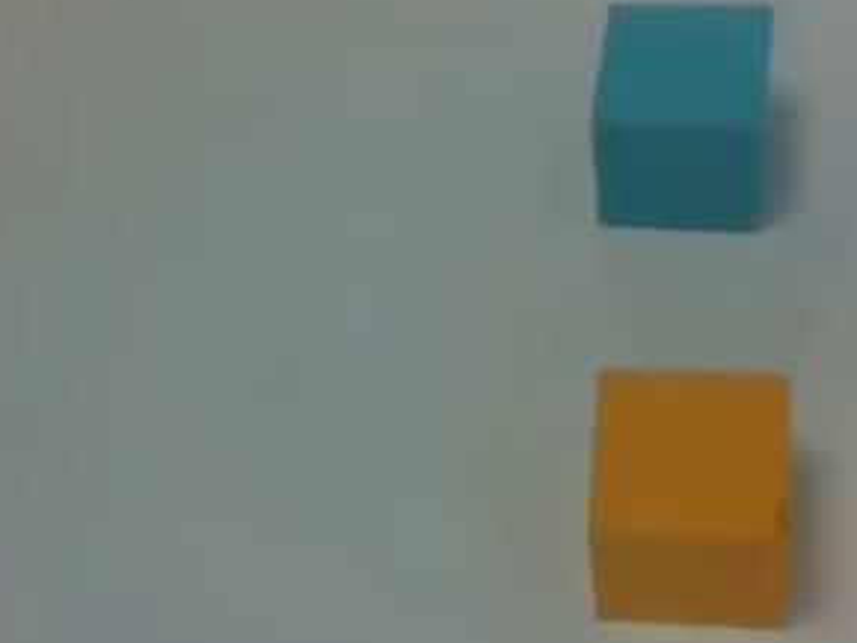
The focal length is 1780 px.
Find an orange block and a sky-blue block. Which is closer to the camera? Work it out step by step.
Orange block: pixel (692, 466), depth ≈ 35.6 cm
Sky-blue block: pixel (680, 120), depth ≈ 40.7 cm
Compare the depths: 35.6 < 40.7
Answer: orange block
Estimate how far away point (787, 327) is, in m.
0.411
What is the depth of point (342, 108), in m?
0.473
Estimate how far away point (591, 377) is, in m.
0.411
